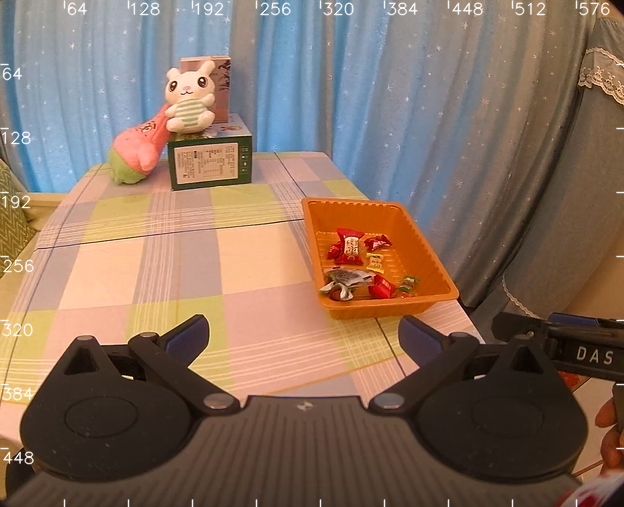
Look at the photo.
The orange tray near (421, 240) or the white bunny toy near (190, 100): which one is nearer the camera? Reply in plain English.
The orange tray, by the look of it.
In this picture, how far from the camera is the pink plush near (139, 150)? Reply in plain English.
About 61.8 cm from the camera.
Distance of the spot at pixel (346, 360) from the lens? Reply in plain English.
36.6 cm or so.
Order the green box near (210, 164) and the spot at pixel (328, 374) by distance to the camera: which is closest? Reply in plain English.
Looks like the spot at pixel (328, 374).
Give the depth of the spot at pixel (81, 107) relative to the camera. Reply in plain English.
About 80.8 cm from the camera.
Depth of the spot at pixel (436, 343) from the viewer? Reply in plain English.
I'd estimate 9.7 cm.
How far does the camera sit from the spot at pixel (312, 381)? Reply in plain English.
33.8 cm, roughly.
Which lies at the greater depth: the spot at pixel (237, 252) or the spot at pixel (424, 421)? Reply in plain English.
That would be the spot at pixel (237, 252).
